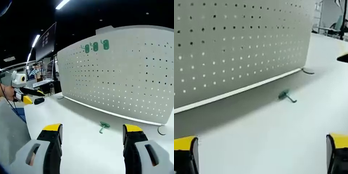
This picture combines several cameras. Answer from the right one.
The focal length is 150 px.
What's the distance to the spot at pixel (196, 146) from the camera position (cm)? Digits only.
10.2
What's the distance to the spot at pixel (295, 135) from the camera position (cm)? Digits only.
29.1
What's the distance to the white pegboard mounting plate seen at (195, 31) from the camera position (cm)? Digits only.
25.8
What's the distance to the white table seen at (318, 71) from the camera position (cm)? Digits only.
62.7
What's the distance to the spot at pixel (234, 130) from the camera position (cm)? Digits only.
29.1
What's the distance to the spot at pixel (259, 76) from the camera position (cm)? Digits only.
45.3
